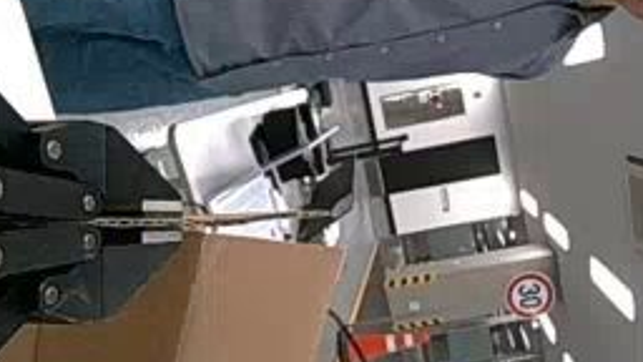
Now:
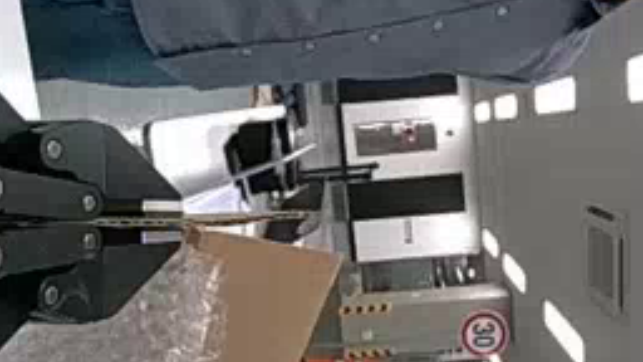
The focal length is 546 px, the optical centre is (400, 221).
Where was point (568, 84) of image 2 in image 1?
[596, 35]
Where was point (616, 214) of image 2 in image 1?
out of view
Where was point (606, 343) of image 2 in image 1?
out of view
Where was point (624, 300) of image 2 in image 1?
out of view
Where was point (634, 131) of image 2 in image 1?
out of view
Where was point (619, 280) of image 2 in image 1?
out of view
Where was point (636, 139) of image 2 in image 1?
out of view
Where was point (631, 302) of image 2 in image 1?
out of view
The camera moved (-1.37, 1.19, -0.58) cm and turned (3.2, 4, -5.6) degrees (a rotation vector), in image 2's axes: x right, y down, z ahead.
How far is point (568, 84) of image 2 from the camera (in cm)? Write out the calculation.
In image 1: (596, 35)
Lens distortion: small
With the camera's turn undone = (596, 35) rotated by (-3.2, -4, 5.6) degrees = (566, 89)
Parallax in y = 89 − 84 = 5 px, too small to triangulate
Estimated depth ≈ 470.3 cm
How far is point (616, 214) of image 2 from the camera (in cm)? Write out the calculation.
In image 1: out of view, so can't triangulate
Estimated depth ≈ 393.7 cm
